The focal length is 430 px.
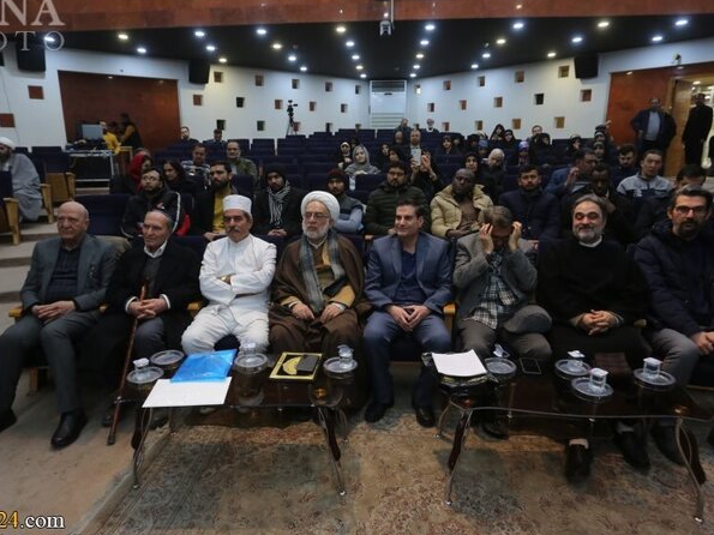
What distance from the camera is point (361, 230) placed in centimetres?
411

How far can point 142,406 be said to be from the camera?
1.71m

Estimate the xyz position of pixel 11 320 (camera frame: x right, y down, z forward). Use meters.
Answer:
(-2.64, 0.41, 3.23)

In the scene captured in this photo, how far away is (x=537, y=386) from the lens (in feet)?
6.13

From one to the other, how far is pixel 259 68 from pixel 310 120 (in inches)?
96.8

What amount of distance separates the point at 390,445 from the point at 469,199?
2.56m

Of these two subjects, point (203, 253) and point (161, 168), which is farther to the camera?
point (161, 168)

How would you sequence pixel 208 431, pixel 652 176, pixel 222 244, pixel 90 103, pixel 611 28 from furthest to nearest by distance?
pixel 90 103
pixel 611 28
pixel 652 176
pixel 222 244
pixel 208 431

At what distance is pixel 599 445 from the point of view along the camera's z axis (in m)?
2.17

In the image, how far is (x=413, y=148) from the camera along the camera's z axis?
26.0 ft

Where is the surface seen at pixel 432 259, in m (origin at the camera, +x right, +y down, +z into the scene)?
(0.46, -0.05, 2.64)

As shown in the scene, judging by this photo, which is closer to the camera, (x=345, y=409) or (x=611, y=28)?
(x=345, y=409)

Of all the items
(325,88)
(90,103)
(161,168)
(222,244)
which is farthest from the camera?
(325,88)

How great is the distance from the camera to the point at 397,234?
2.66 m

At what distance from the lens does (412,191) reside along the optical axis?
159 inches

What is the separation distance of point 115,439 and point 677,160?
12.0 metres

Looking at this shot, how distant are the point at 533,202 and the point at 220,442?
3.10m

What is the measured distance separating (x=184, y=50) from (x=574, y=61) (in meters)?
9.93

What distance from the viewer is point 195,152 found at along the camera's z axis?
5855 mm

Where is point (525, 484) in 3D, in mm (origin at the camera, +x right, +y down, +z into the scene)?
(734, 948, 1904)

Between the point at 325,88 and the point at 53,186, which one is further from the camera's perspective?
the point at 325,88

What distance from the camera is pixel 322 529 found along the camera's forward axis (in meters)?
1.65

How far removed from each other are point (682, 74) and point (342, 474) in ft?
38.5
